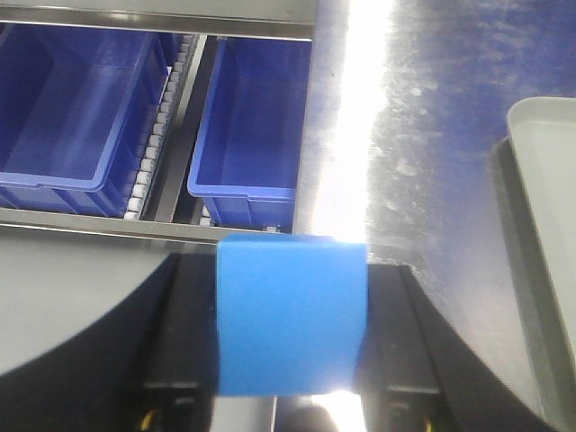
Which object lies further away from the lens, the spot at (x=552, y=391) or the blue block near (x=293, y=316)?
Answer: the spot at (x=552, y=391)
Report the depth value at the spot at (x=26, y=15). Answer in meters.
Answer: 0.60 meters
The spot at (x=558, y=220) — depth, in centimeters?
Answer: 28 centimeters
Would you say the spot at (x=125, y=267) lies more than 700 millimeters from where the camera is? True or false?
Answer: true
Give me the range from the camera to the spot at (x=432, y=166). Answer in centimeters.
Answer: 31 centimeters
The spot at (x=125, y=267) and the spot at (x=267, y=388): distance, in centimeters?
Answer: 101 centimeters
